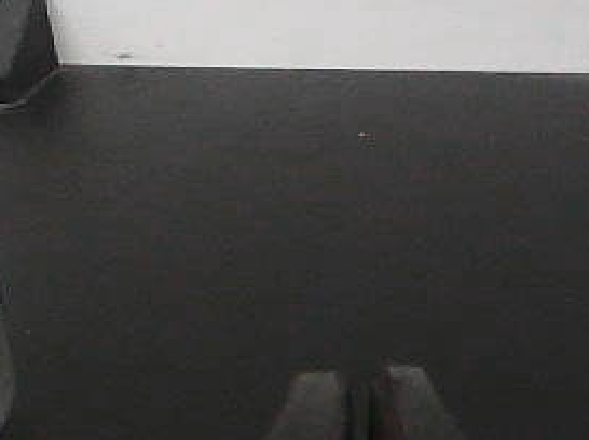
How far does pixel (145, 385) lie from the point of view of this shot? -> Around 52.4 cm
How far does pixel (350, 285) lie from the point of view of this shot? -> Around 58.9 cm
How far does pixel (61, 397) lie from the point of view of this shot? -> Around 52.1 cm
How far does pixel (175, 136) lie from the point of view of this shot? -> Around 77.7 cm
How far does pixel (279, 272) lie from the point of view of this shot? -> Around 60.5 cm
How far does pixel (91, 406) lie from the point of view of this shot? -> Around 51.3 cm
